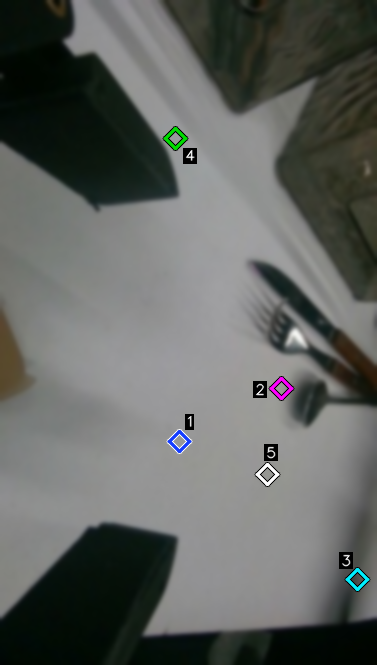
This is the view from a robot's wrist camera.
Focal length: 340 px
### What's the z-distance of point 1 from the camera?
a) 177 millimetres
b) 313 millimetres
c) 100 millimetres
a

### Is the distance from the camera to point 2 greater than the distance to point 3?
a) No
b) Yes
a

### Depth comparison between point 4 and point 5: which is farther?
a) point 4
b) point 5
b

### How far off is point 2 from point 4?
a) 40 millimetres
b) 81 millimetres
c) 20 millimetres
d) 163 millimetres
d

